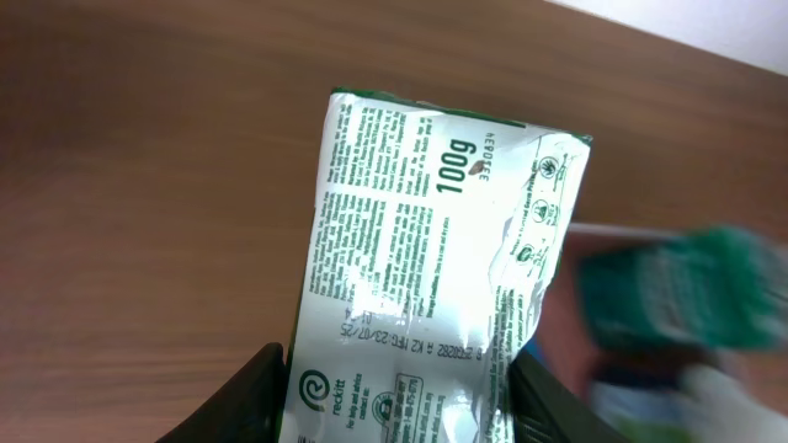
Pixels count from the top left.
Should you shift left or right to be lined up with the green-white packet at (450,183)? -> right
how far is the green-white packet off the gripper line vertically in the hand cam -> Roughly 4.3 cm up.
